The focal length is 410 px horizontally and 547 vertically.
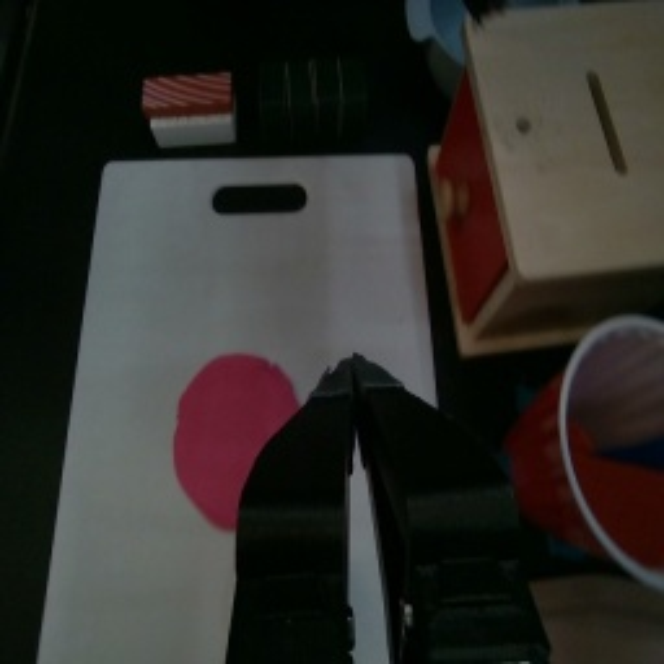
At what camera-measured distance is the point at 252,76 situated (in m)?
0.399

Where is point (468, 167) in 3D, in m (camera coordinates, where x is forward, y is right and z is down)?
(0.289, 0.099, -0.089)

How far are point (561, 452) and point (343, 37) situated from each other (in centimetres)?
35.7

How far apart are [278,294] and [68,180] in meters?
0.213

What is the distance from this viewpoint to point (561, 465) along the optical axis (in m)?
0.213

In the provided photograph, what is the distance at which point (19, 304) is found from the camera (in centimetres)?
33.2

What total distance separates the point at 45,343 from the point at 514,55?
0.382 m

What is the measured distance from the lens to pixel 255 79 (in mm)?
398

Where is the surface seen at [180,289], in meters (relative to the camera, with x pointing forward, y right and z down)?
(0.336, -0.124, -0.027)

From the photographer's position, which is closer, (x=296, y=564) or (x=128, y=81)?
(x=296, y=564)

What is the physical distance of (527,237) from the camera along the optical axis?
0.748 feet

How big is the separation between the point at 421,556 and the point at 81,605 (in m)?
0.292

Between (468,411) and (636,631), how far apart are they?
0.145 m

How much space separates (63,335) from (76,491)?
0.096 meters

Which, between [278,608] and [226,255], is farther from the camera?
[226,255]

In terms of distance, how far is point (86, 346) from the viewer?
322mm

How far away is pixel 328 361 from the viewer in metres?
0.318

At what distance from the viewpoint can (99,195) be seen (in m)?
0.361

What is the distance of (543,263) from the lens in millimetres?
224

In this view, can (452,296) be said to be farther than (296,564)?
Yes

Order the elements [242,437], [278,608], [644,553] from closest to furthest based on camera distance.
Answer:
[278,608]
[644,553]
[242,437]

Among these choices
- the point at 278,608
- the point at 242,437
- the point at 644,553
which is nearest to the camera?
the point at 278,608

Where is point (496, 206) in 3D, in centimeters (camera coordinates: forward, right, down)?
(24.7, 10.2, -5.8)
